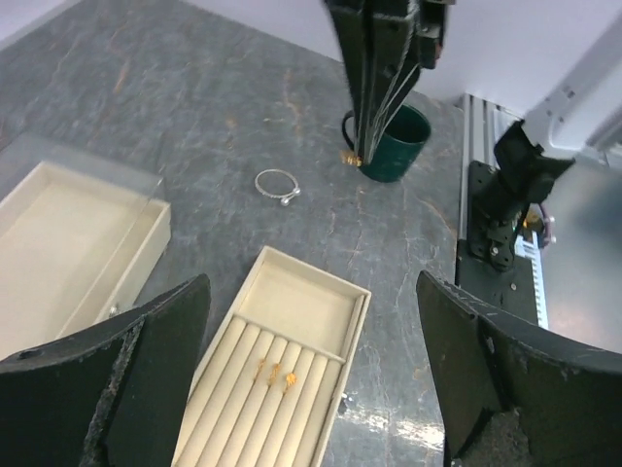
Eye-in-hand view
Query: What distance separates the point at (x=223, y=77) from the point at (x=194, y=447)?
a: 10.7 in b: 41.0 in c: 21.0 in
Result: c: 21.0 in
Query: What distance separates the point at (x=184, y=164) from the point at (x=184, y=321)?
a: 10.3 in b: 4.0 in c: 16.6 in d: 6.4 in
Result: c: 16.6 in
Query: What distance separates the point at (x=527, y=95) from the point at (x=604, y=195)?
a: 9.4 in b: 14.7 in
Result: a: 9.4 in
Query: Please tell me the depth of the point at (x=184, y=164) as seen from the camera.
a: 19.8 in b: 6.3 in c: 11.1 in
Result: a: 19.8 in
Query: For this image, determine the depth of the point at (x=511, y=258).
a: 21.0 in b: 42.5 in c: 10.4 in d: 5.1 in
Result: a: 21.0 in
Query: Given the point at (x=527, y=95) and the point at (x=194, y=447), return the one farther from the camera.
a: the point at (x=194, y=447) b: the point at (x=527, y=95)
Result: b: the point at (x=527, y=95)
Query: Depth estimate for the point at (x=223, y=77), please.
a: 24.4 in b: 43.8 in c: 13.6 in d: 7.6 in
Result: a: 24.4 in
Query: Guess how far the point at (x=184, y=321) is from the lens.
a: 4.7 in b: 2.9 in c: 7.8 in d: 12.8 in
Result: a: 4.7 in
